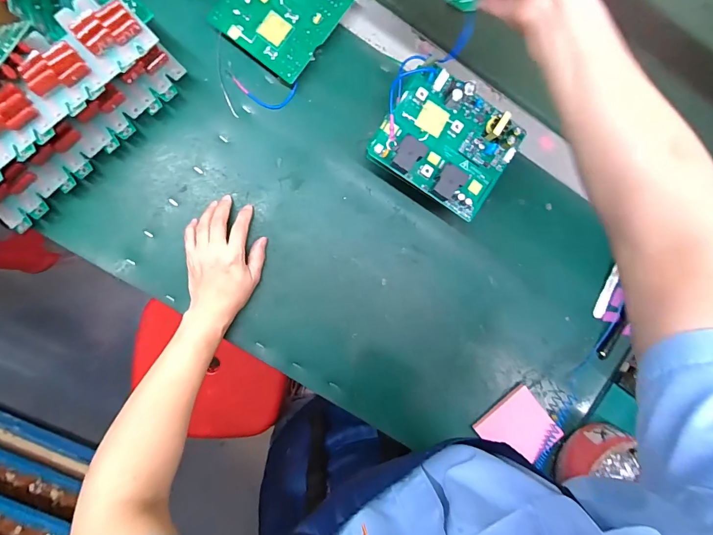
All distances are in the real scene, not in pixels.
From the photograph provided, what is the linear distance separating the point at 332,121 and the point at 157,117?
198mm

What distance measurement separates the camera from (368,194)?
1.477 feet

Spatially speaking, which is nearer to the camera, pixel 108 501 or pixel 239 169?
pixel 108 501

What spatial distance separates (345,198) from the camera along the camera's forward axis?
44.6 centimetres

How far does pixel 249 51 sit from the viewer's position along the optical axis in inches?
16.08

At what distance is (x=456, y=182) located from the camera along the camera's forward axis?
0.365 metres

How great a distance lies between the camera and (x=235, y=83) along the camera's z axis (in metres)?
0.426

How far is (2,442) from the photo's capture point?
0.906 meters

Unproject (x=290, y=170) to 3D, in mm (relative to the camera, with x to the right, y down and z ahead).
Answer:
(-79, -117, 438)

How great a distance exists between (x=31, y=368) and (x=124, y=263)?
113.0 cm

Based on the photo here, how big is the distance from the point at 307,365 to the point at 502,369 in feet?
0.831

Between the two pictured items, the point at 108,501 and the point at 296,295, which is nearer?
the point at 108,501

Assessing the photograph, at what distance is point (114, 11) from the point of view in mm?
340

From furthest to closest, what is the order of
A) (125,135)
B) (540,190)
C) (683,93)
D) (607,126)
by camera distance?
1. (683,93)
2. (540,190)
3. (125,135)
4. (607,126)

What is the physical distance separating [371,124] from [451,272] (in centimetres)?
20.9

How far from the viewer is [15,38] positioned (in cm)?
33.6

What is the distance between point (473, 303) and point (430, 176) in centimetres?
18.5

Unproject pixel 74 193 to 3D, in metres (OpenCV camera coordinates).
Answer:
(-0.314, -0.082, 0.407)

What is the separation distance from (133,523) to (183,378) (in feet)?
0.373

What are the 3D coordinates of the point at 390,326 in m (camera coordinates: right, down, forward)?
(0.042, 0.074, 0.458)

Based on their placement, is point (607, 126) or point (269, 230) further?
point (269, 230)

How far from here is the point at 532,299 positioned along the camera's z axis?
0.483m

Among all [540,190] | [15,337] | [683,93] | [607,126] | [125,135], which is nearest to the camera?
[607,126]
